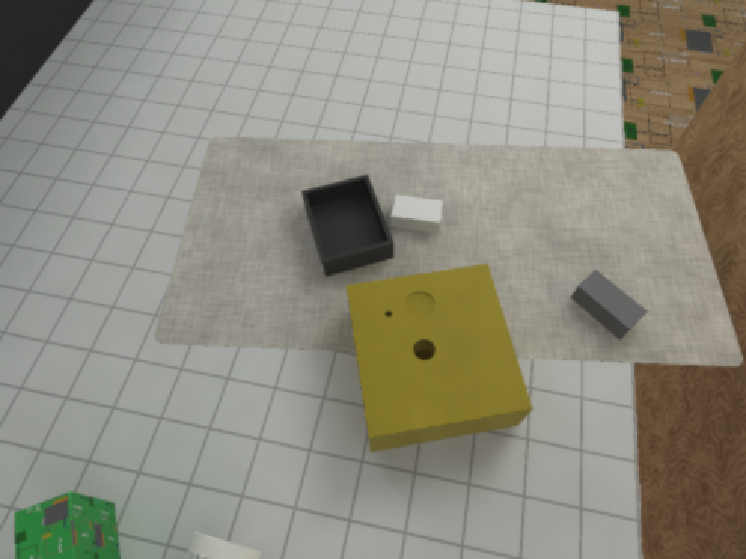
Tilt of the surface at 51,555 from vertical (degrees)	90
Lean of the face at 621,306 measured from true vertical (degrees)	90
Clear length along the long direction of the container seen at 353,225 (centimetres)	10.1
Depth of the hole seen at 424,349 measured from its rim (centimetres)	3.2
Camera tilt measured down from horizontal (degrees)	62
